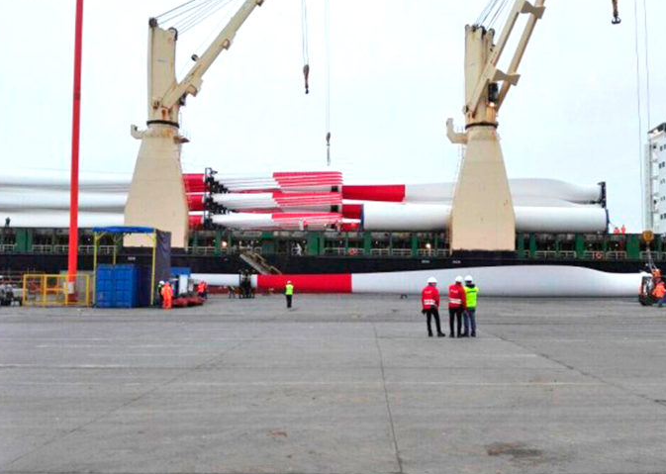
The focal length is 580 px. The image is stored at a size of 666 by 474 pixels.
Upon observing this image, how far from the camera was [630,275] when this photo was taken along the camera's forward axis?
43816 mm

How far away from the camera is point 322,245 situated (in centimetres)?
4622

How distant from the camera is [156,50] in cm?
4346

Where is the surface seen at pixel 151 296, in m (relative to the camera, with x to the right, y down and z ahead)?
(-8.98, 2.94, 28.98)

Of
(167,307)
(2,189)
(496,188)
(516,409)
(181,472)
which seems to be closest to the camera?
(181,472)

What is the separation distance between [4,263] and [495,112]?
128 ft

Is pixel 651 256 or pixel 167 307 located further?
pixel 651 256

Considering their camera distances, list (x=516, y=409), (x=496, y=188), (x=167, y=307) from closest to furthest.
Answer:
(x=516, y=409) → (x=167, y=307) → (x=496, y=188)

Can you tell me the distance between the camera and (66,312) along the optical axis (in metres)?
25.3

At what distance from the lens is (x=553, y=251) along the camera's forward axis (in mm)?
48137

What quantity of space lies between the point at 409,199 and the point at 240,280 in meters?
20.5

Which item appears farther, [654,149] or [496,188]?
[654,149]

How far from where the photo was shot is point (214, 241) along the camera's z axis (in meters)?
48.8

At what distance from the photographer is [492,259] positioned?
1703 inches

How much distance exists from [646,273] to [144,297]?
33.1 meters

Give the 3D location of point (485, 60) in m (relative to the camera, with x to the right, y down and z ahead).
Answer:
(11.15, -12.88, 42.78)

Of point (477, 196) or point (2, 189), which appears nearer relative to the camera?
point (477, 196)

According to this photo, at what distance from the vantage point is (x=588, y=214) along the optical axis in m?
48.6

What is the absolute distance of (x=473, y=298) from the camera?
15.0 metres

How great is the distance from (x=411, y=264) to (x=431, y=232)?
18.9 ft

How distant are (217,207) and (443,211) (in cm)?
1995

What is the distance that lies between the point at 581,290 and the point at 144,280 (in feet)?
103

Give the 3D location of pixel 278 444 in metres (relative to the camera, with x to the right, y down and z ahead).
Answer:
(-0.51, 1.96, 5.49)
